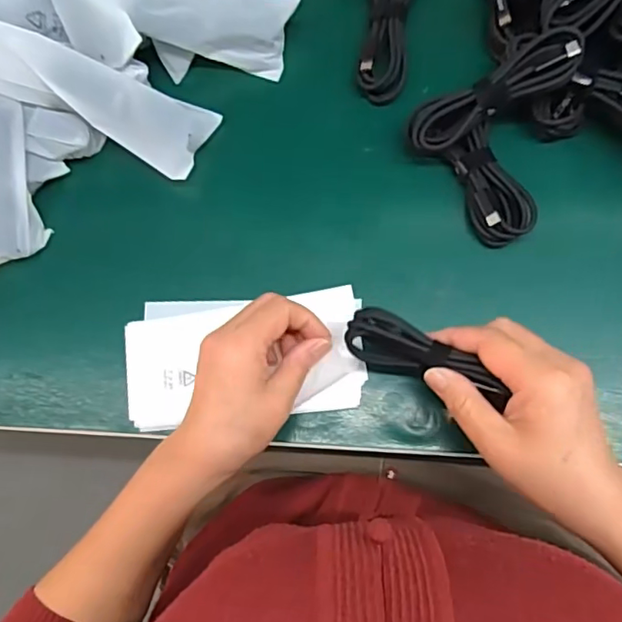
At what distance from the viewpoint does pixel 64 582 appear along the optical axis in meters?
0.316

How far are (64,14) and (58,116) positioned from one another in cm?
6.8

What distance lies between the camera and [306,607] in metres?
0.214

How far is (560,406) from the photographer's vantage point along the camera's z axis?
289 millimetres

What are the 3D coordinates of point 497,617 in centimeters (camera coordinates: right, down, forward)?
(7.4, 12.3, 21.2)

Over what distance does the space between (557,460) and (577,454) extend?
11 millimetres

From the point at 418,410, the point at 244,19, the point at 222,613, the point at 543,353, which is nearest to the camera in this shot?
the point at 222,613

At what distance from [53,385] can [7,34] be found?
0.243 metres

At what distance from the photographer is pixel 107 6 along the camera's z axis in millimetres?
399

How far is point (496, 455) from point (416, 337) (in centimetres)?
8.2

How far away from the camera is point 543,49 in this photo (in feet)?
1.213

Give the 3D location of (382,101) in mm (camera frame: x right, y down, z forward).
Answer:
(52, -152, 429)

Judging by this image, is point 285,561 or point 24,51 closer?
point 285,561

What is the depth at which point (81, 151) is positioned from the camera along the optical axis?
16.97 inches

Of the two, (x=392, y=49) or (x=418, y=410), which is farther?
(x=392, y=49)

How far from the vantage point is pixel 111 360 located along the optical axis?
40.0cm

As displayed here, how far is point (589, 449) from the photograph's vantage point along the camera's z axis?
291mm

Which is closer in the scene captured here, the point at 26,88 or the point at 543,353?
the point at 543,353

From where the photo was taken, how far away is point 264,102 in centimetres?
44.7

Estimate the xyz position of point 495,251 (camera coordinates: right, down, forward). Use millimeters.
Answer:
(129, -40, 402)

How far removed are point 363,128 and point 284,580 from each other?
1.072ft

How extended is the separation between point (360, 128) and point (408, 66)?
54 millimetres

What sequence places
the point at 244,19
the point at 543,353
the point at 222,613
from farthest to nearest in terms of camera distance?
the point at 244,19 → the point at 543,353 → the point at 222,613
